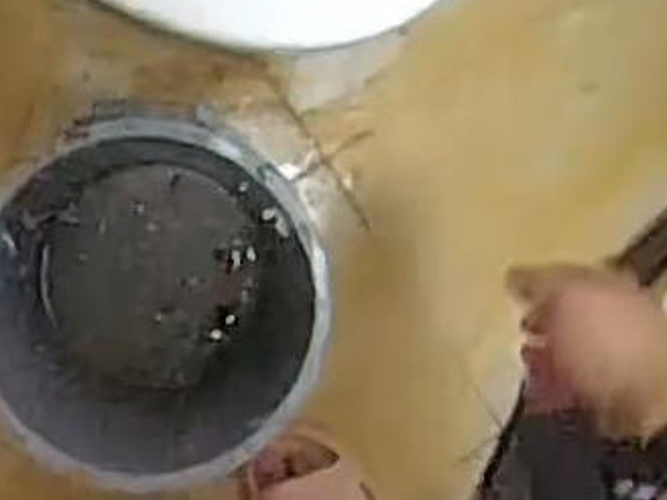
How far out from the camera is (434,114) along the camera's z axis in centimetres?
119.2

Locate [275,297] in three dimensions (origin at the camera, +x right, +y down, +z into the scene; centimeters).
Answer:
(-5.2, 4.3, 119.0)

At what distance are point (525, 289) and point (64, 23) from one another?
25.50 inches

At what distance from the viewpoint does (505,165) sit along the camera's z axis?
1199mm

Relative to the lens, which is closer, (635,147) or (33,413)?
(33,413)

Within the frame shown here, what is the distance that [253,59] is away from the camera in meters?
1.195

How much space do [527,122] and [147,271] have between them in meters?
0.366

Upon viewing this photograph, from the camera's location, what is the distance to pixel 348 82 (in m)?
1.192

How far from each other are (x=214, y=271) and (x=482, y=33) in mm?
319

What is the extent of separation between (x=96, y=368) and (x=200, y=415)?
0.103m

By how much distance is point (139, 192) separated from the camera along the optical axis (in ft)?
3.807

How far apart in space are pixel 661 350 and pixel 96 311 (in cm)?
69.6

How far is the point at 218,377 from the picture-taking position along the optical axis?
3.910 ft

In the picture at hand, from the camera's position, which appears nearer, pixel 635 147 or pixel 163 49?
pixel 163 49

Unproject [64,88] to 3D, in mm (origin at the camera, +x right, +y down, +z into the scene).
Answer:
(-240, -144, 1169)

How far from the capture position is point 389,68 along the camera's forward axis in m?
1.186

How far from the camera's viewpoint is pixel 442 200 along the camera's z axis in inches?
47.60

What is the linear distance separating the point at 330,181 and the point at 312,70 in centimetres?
10.4

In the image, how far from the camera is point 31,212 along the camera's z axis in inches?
44.09

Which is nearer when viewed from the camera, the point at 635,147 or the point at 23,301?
the point at 23,301

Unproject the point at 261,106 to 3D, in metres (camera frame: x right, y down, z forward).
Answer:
(-0.066, -0.131, 1.200)
